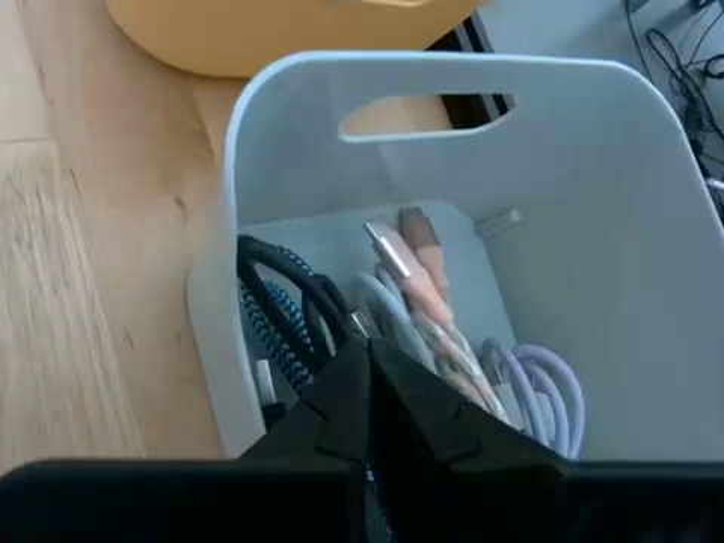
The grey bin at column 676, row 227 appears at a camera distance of 159mm.
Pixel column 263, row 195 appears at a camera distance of 142mm.
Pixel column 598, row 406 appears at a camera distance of 184mm.
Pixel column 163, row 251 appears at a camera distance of 146mm.
